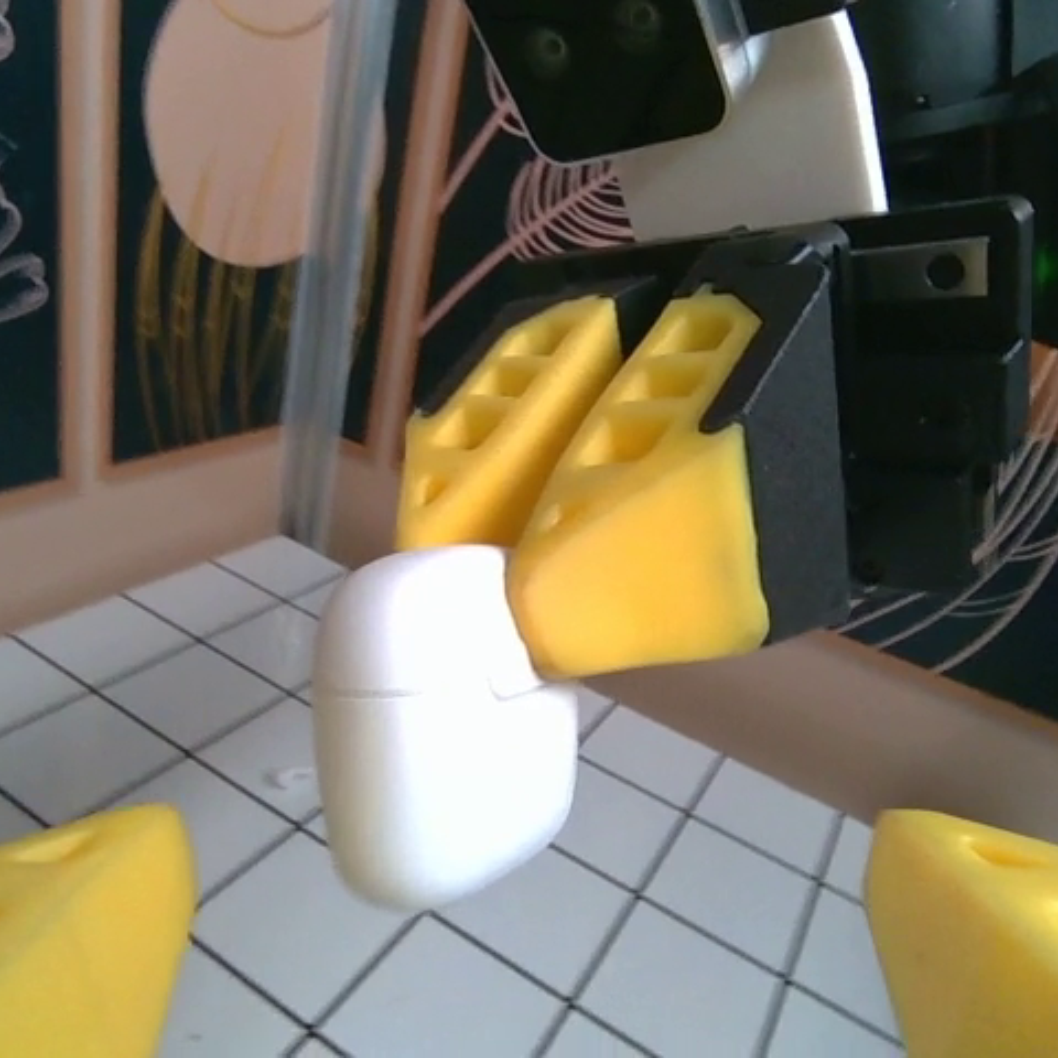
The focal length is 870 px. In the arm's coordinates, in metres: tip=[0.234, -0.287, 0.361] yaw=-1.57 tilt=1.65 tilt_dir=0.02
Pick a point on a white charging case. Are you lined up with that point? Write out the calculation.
White charging case: at (444, 739)
Spot straight below the gripper: below the picture
Offset right in the picture ≈ -0.011 m
Offset up in the picture ≈ 0.013 m
Picture right, in the arm's axes = (cos(yaw), sin(yaw)) = (cos(-1.57), sin(-1.57)) = (0.001, -1.000)
Picture up, in the arm's axes = (-sin(yaw), cos(yaw)) = (1.000, 0.001)
Move = offset right * picture right + offset up * picture up = -0.011 * (0.001, -1.000) + 0.013 * (1.000, 0.001) = (0.013, 0.011) m
New position = tip + move = (0.234, -0.287) + (0.013, 0.011) = (0.247, -0.276) m
Length of the move = sqrt(0.013^2 + 0.011^2) = 0.017 m
Lined up (within 0.02 m)? 0.017 < 0.02, so yes
